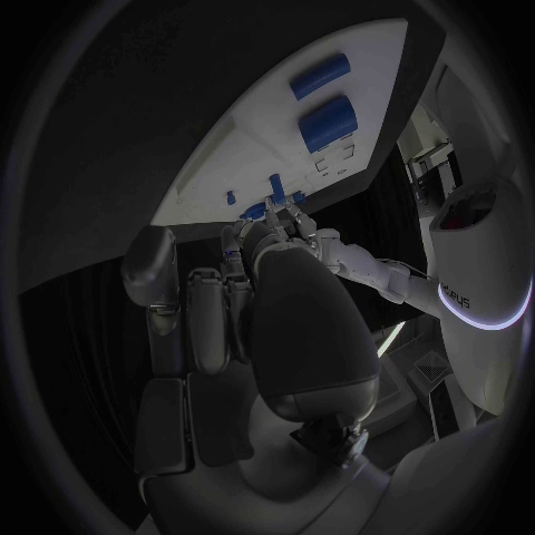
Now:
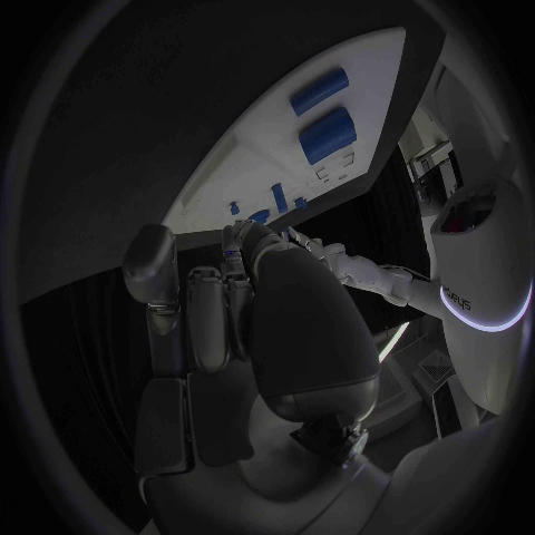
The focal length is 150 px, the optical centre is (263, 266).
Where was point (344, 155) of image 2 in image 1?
[344, 146]
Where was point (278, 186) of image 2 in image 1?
[276, 177]
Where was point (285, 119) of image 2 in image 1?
[285, 103]
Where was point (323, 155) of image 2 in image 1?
[323, 143]
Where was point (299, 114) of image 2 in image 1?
[299, 98]
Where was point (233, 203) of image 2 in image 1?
[229, 192]
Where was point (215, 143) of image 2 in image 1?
[212, 126]
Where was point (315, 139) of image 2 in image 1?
[315, 127]
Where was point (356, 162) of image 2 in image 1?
[355, 155]
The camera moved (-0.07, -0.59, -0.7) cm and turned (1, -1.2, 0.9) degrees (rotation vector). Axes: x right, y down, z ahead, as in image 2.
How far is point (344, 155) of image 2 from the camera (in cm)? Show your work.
Match in image 1: (344, 146)
Lens distortion: too large to triangulate
Estimated depth ≈ 17.5 cm
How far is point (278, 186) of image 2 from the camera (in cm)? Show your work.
Match in image 1: (276, 177)
Lens distortion: too large to triangulate
Estimated depth ≈ 21.6 cm
